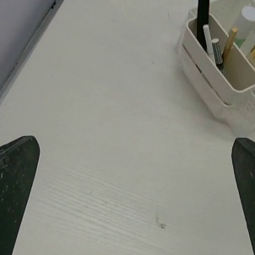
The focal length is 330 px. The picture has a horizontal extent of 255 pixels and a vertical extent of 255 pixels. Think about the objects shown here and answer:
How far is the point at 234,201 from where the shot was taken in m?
0.487

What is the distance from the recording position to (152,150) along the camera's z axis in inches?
19.91

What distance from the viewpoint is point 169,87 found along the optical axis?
0.552 metres

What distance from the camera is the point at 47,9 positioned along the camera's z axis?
613 mm

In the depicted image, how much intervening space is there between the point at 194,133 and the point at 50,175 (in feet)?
0.749

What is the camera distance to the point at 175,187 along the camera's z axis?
1.598 ft

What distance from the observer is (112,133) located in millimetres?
511

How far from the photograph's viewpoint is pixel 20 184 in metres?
0.134

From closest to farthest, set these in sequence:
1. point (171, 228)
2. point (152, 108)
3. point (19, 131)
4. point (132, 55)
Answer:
point (171, 228)
point (19, 131)
point (152, 108)
point (132, 55)

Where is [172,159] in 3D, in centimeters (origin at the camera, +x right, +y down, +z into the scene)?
(6.9, 4.8, 50.4)

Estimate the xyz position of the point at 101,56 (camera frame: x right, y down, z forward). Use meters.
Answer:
(-0.044, -0.121, 0.563)

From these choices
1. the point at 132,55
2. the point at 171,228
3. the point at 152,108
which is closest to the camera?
the point at 171,228

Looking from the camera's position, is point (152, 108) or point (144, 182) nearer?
point (144, 182)

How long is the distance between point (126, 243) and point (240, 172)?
344mm

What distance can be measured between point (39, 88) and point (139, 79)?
163 millimetres

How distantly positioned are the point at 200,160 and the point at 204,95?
0.331ft

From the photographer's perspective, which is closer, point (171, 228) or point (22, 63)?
point (171, 228)

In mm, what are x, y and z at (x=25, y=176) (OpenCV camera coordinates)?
(-42, 20, 140)

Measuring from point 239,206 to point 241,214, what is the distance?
0.011m

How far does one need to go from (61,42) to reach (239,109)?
315 millimetres

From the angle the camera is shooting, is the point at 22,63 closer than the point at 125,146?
No

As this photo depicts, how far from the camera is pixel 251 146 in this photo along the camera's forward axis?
0.125 m

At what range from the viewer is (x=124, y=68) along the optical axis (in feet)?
1.834
